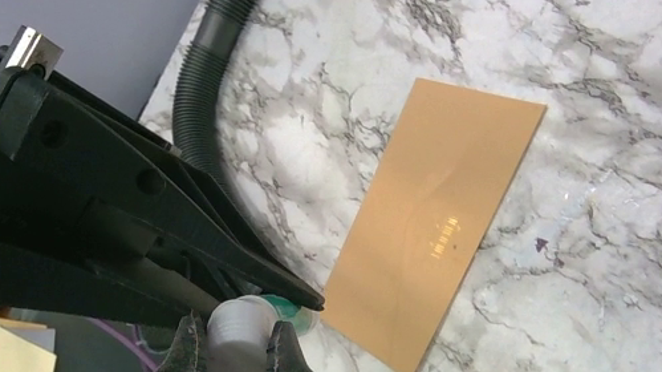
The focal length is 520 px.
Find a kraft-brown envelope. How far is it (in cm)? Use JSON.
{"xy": [434, 225], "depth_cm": 40.1}
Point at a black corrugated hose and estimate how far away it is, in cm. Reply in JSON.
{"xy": [219, 44], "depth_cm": 57.3}
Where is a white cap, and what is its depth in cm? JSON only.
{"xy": [240, 335], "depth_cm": 13.4}
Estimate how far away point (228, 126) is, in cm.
58.6
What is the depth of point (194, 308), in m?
0.182
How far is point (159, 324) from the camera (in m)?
0.178
